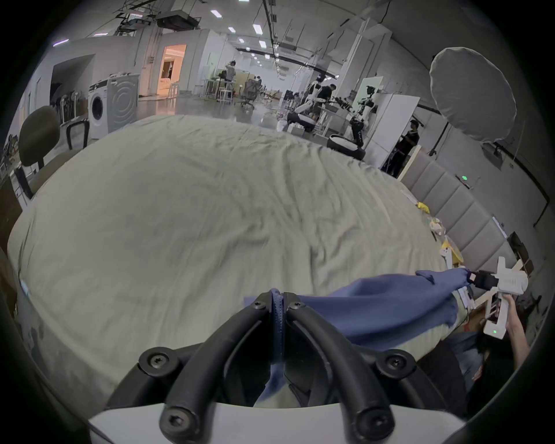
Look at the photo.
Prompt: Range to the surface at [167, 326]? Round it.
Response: 0.15 metres

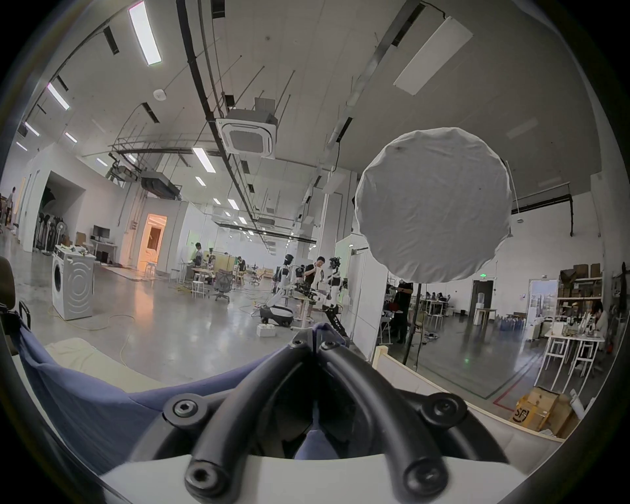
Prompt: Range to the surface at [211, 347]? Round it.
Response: 2.11 metres

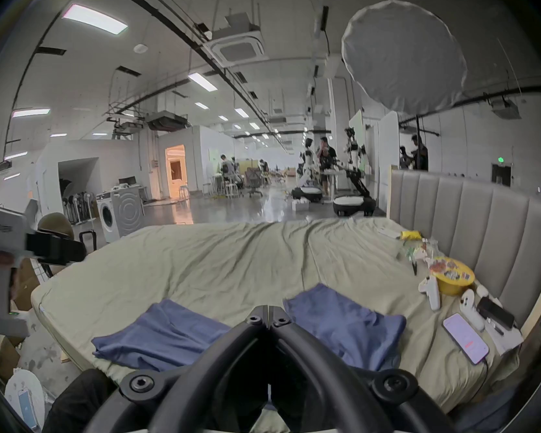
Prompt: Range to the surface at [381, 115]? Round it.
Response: 5.19 metres

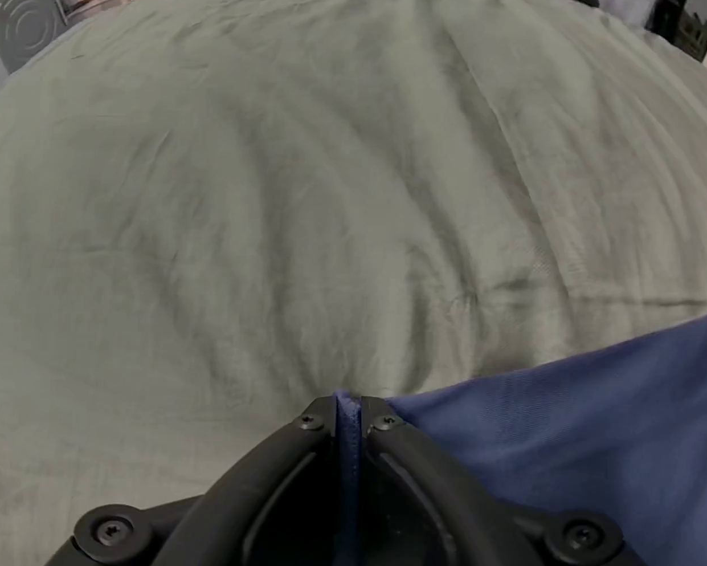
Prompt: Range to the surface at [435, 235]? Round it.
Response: 0.12 metres

